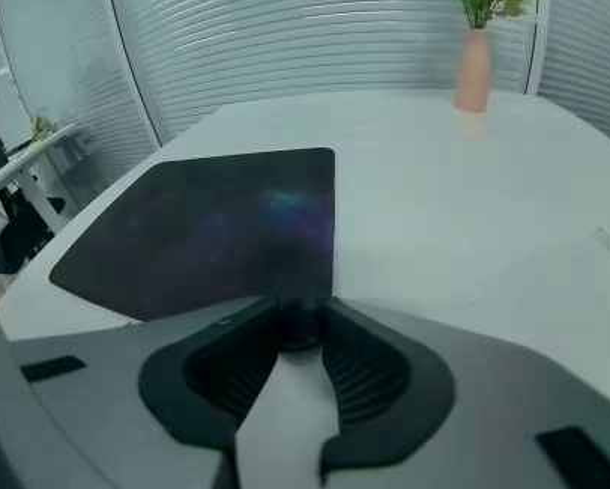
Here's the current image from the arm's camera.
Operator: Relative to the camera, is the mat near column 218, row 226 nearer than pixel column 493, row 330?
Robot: No.
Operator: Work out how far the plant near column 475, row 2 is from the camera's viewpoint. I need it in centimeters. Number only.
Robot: 15.3
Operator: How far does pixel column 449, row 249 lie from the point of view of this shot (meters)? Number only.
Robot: 0.141
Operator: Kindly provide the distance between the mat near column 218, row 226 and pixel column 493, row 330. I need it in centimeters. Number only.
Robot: 20.1
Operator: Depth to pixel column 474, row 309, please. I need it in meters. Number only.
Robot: 0.114
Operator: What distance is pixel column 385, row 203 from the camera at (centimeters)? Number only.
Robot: 17.9
